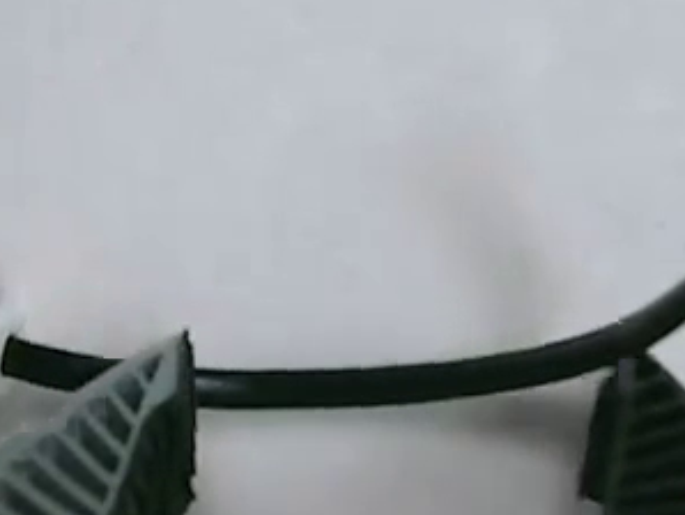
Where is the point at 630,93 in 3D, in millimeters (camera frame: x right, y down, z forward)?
(39, -22, 145)

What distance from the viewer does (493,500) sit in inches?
5.39

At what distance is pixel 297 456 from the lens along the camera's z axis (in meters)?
0.140

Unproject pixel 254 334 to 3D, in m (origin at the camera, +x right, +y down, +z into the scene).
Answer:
(-0.013, 0.011, 0.150)

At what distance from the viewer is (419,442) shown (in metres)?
0.138

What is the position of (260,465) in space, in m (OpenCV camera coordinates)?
(-0.011, 0.027, 0.141)

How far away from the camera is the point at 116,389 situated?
117 millimetres

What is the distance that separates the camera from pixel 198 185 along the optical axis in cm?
15.2

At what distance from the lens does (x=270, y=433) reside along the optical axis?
0.141 m

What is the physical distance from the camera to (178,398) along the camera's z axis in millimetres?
119

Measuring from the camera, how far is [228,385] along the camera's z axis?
0.449 feet

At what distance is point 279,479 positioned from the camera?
14.0cm
